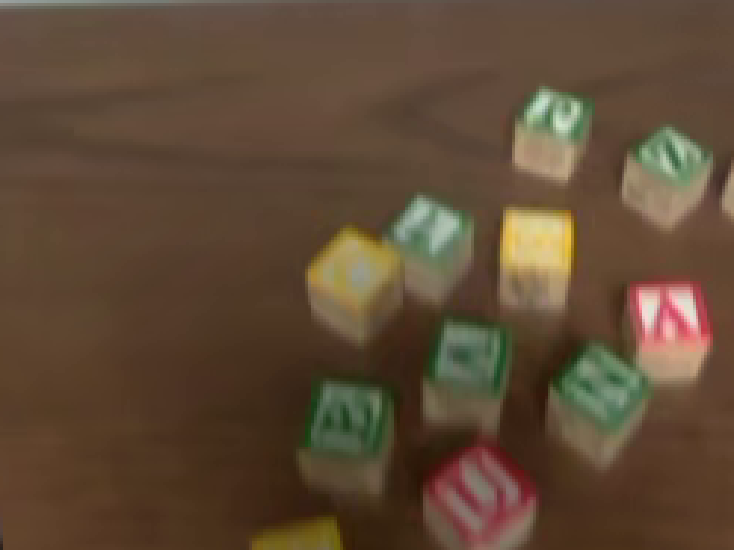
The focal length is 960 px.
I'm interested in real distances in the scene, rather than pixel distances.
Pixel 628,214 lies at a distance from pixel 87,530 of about 26.8 centimetres.
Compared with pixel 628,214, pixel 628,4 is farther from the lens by 8.8 centimetres.
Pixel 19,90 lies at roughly 52.7 centimetres from the camera.
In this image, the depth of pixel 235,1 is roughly 55.9 centimetres.
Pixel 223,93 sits 51.6 centimetres from the camera.
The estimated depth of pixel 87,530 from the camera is 38.2 centimetres.
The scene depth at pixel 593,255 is 43.8 centimetres.
